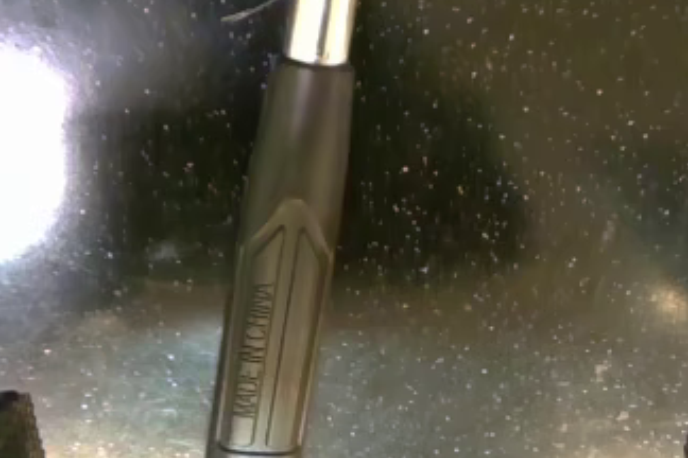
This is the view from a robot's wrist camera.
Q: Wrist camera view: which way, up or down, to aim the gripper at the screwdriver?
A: In the picture, up.
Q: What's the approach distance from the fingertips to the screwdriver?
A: Approximately 0.8 in.
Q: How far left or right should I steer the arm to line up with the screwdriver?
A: Best guess: 0.4 in left.
